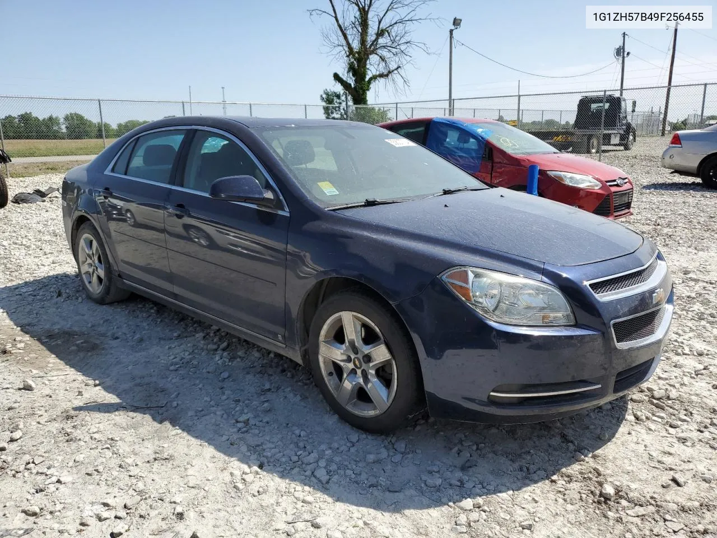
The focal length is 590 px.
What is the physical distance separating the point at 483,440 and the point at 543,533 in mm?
722

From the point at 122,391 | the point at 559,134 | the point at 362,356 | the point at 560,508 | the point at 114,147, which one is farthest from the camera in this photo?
the point at 559,134

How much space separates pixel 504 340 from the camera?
254 centimetres

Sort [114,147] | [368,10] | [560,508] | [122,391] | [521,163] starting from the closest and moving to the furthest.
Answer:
1. [560,508]
2. [122,391]
3. [114,147]
4. [521,163]
5. [368,10]

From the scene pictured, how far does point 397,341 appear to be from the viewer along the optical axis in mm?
2775

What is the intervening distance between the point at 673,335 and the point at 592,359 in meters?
2.07

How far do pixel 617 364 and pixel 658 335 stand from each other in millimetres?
379

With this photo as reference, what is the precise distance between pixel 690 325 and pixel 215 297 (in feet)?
11.4

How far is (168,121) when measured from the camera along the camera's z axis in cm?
453

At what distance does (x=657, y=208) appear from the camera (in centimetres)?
956

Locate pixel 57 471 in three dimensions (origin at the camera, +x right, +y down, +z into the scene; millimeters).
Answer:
(-1433, 963, 2814)

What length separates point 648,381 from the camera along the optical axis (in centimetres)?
359

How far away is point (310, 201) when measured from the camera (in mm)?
3301

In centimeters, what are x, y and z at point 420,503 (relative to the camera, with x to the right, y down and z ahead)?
(27, 102, 256)

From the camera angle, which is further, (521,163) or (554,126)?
(554,126)

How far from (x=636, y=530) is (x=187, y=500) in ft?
6.13

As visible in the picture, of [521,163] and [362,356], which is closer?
[362,356]

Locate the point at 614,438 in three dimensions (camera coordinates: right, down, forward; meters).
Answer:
(1.31, 0.87, 3.02)

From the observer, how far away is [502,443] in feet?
9.89

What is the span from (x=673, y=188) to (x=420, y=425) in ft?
36.2

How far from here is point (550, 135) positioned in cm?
1962

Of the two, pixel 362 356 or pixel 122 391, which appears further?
pixel 122 391

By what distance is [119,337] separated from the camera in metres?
4.51
